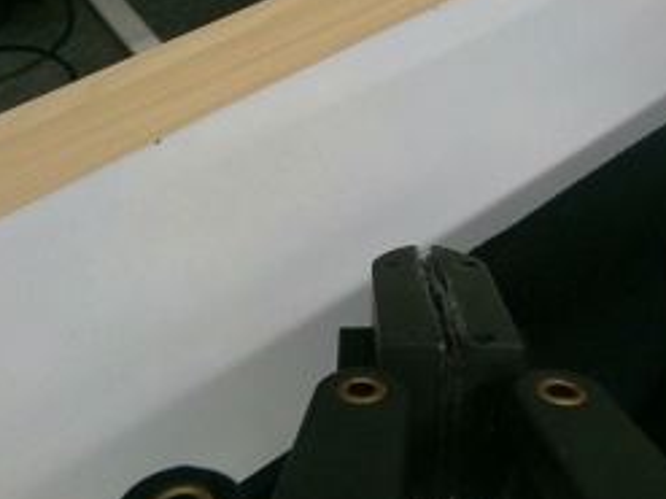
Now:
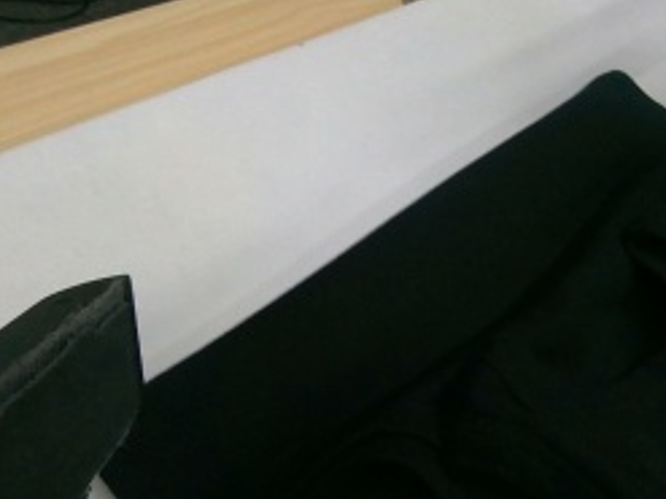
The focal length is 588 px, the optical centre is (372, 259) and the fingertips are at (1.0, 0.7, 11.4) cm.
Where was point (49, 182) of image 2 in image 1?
[241, 142]
